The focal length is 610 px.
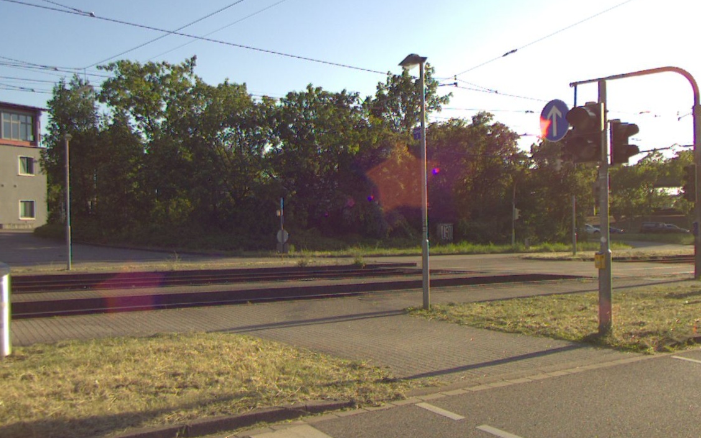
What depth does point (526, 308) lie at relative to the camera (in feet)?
34.8

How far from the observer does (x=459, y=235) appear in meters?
52.3

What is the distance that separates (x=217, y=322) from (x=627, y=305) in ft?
23.7

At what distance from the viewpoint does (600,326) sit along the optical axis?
8624mm

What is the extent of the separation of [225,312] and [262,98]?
40138 mm

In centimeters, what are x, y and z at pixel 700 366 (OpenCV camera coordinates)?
(371, 151, 686)

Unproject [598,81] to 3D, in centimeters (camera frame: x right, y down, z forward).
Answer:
(332, -178, 856)

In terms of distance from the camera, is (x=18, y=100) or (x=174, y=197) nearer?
(x=174, y=197)

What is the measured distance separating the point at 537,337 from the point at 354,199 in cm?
3618

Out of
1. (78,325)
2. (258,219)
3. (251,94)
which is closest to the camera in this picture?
(78,325)

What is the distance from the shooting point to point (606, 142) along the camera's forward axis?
865 centimetres

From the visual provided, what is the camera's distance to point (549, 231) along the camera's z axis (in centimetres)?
5795

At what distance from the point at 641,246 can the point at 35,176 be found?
54678 millimetres

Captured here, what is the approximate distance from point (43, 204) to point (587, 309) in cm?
6201

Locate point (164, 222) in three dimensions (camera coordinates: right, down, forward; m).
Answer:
(-12.54, 0.21, 40.32)

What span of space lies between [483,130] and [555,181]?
43.3ft

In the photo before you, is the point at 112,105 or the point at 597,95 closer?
the point at 597,95

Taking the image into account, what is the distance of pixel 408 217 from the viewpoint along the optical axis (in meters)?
52.8

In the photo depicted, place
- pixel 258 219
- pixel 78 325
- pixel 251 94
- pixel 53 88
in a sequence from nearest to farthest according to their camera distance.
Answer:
pixel 78 325 < pixel 258 219 < pixel 53 88 < pixel 251 94

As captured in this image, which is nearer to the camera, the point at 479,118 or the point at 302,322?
the point at 302,322

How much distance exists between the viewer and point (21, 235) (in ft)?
138

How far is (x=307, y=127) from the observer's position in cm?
4533

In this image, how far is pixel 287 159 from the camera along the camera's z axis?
44072 millimetres
